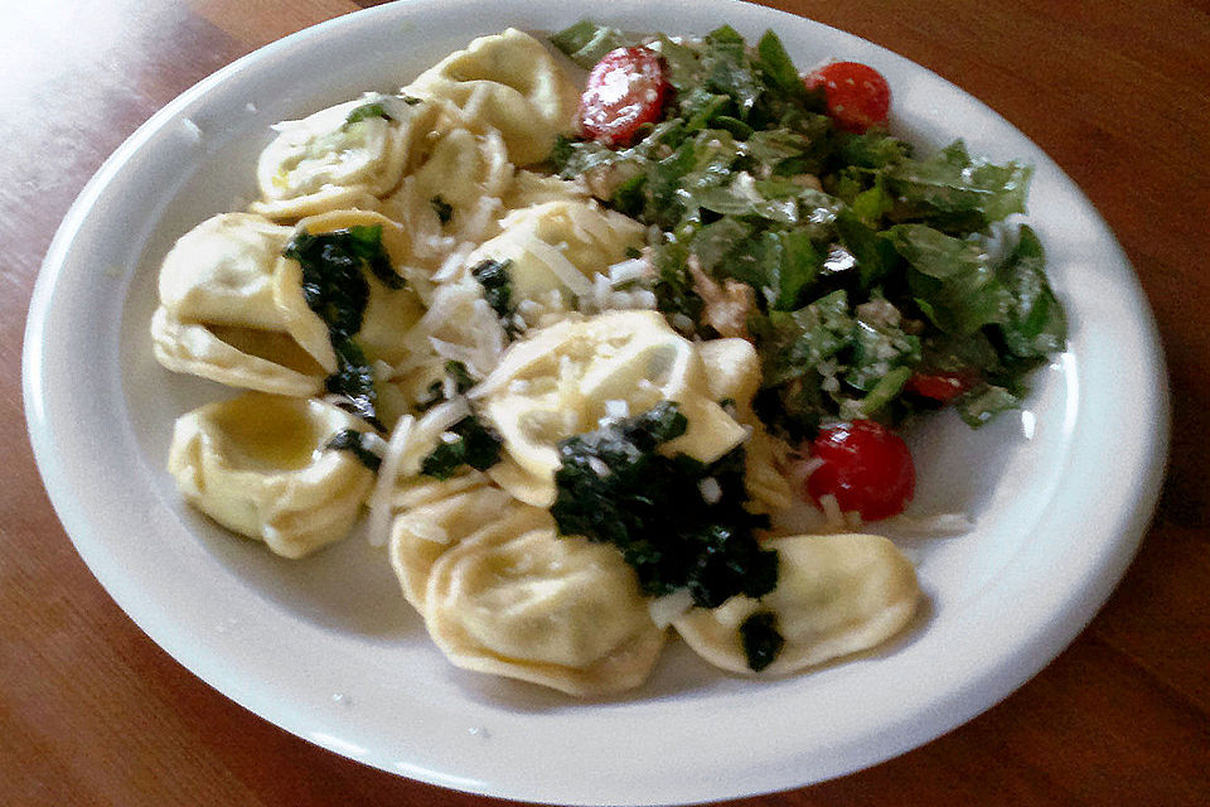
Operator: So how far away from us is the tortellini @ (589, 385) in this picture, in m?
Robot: 0.285 metres, roughly.
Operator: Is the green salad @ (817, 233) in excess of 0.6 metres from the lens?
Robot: no
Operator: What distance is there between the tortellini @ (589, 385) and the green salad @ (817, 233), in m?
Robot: About 0.074 metres, straight-line.
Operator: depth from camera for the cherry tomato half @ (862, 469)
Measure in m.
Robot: 0.285 metres, roughly.
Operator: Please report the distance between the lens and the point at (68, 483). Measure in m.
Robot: 0.262 metres.
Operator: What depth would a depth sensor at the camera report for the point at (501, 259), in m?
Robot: Its depth is about 0.310 metres.
